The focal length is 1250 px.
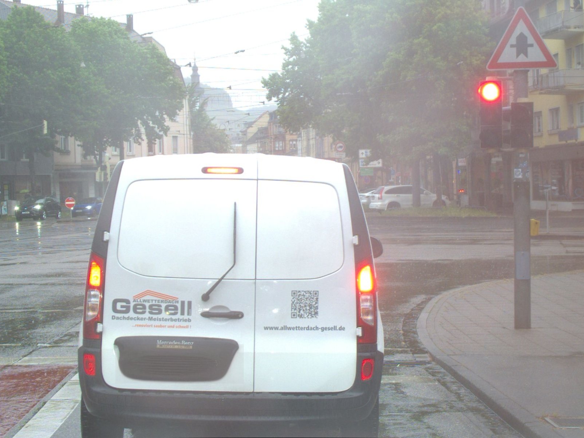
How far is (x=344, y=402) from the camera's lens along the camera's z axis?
6.89 meters

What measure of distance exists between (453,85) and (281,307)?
182ft

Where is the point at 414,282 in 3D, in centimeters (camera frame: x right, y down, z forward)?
(67, 34, 679)

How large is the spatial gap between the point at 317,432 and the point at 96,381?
124cm

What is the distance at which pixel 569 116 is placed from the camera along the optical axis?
11850 mm

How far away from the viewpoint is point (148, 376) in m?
6.88

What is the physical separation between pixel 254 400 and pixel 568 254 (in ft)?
18.9

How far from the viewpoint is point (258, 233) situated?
6848 millimetres

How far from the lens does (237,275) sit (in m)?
6.83

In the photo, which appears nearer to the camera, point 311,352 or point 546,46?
point 311,352

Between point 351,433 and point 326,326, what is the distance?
593 mm

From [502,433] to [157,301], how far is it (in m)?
2.78

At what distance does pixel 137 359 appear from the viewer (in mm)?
6720

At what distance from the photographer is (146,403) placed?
270 inches

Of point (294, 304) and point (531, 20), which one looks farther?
point (531, 20)

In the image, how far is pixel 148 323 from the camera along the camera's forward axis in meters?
6.85

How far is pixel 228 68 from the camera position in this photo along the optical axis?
22.4 feet

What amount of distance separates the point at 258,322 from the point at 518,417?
103 inches

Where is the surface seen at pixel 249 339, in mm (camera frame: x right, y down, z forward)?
(-232, 658, 6838)

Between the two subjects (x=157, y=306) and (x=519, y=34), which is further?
(x=519, y=34)

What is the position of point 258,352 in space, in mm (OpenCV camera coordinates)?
(-182, 726, 6826)
